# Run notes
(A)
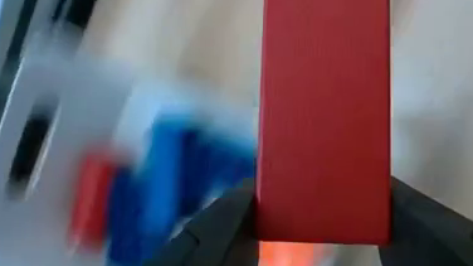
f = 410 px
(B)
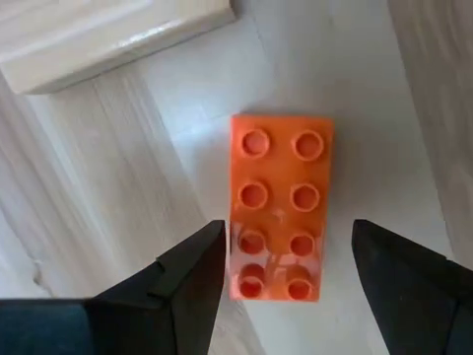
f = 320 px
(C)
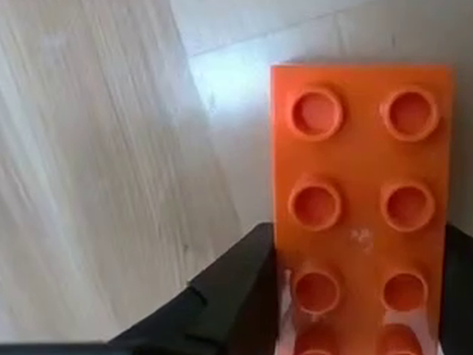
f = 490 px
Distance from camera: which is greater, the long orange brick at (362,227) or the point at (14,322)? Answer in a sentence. Looking at the long orange brick at (362,227) and the point at (14,322), the one further back is the point at (14,322).
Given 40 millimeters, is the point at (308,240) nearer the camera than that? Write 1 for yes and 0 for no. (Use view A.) 0
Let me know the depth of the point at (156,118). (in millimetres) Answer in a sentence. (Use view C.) The point at (156,118) has a depth from the camera of 110 millimeters.
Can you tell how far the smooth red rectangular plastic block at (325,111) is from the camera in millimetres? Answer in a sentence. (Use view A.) The smooth red rectangular plastic block at (325,111) has a depth from the camera of 86 millimeters.
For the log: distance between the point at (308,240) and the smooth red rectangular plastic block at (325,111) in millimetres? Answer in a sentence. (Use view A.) Taking depth into account, the point at (308,240) and the smooth red rectangular plastic block at (325,111) are 27 millimeters apart.
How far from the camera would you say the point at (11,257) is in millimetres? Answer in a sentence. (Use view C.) Seen from the camera, the point at (11,257) lies at a depth of 127 millimeters.
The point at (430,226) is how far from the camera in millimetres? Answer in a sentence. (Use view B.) In camera coordinates, the point at (430,226) has a depth of 118 millimeters.
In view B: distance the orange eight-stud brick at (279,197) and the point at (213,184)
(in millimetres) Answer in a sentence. From the orange eight-stud brick at (279,197) to the point at (213,184) it is 28 millimeters.
